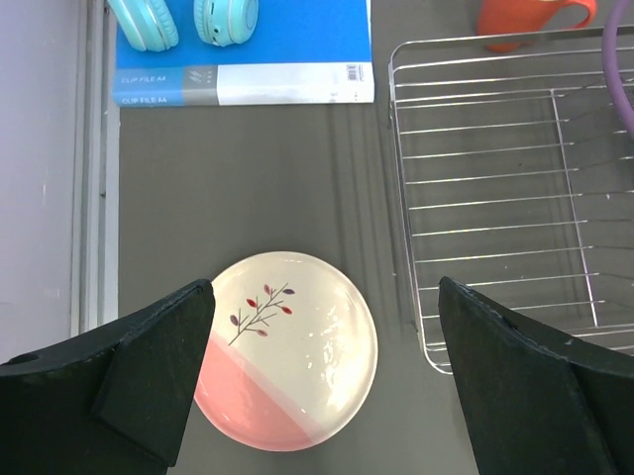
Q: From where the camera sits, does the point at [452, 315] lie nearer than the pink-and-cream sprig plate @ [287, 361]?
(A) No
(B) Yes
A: (B)
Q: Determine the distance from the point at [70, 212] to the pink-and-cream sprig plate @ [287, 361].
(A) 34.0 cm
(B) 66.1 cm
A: (A)
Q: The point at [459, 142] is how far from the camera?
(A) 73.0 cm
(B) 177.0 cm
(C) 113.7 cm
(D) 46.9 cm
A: (D)
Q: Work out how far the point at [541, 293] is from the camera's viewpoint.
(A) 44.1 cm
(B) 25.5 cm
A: (A)
